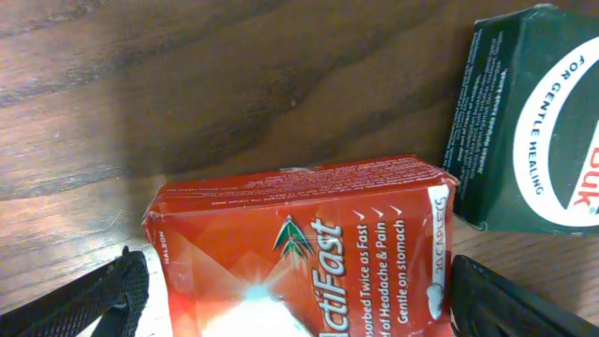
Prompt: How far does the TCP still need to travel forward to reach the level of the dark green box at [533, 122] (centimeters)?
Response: 0.9 cm

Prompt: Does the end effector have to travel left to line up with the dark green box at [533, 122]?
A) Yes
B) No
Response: B)

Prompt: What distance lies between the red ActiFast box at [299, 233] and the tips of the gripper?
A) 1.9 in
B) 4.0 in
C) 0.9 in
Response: C)

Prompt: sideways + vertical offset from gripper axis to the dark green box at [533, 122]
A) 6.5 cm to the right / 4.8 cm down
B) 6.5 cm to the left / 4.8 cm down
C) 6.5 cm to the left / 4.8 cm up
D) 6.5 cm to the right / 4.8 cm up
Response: D)

